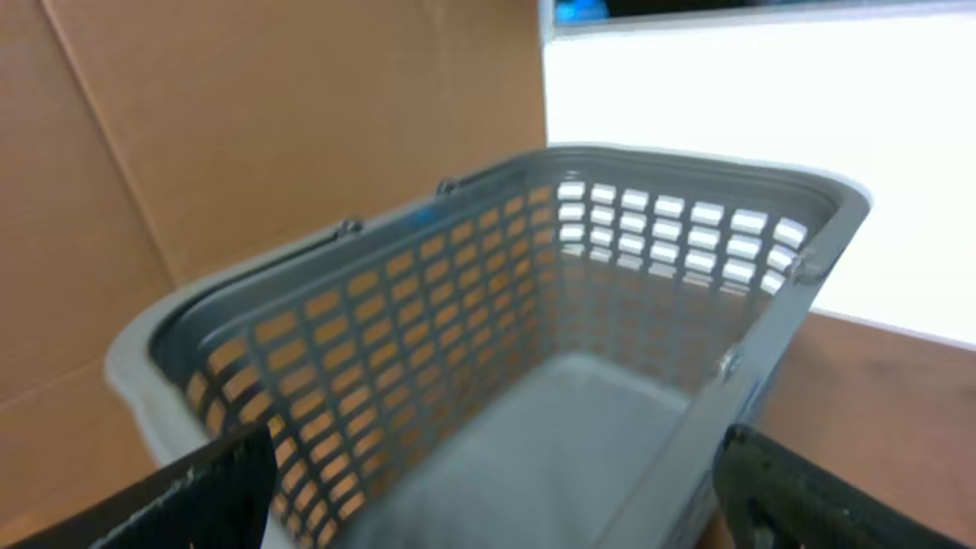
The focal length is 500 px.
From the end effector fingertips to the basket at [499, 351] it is seventeen inches.
